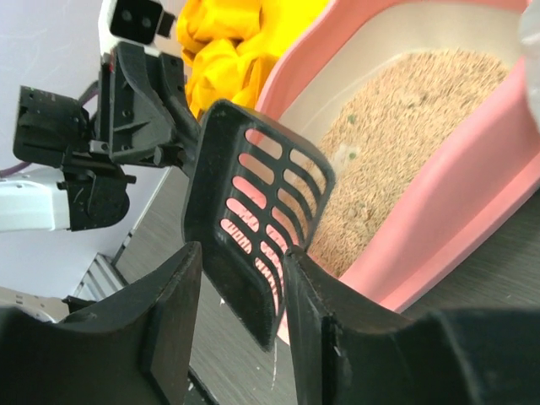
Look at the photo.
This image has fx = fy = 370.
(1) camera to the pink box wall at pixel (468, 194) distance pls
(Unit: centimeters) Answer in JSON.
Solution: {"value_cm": 26.3}
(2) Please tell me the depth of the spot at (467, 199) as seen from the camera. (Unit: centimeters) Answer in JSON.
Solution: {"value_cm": 26.5}
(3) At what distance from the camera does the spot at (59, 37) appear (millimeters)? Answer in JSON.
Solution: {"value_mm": 636}
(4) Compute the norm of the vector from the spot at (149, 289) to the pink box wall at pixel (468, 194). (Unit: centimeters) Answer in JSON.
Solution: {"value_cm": 24.3}
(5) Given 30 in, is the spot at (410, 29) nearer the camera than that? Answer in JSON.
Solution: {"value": true}
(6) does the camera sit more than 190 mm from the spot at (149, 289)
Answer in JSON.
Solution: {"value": false}
